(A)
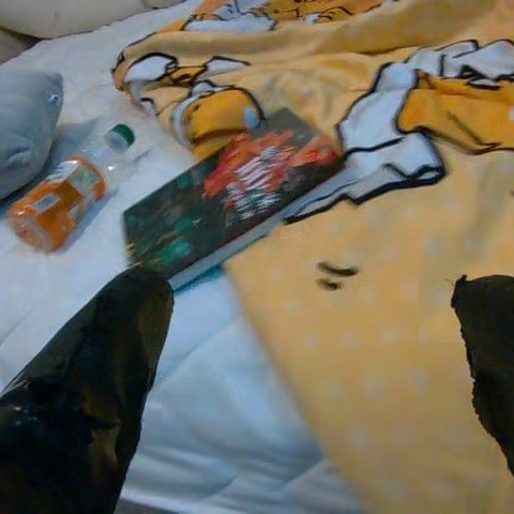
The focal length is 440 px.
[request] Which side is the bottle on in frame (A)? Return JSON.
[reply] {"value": "left"}
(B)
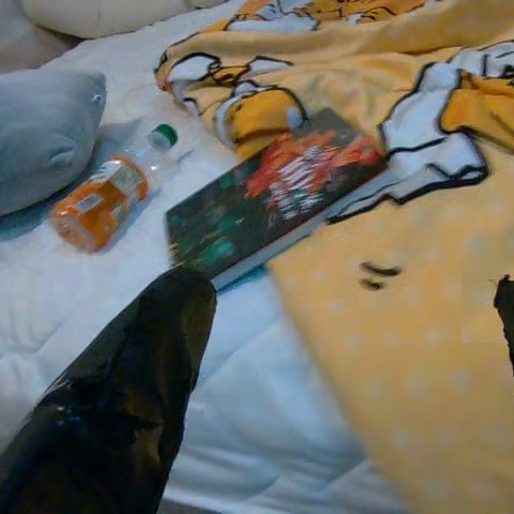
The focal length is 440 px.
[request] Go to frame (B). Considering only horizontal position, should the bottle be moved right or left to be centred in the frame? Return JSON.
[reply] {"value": "right"}
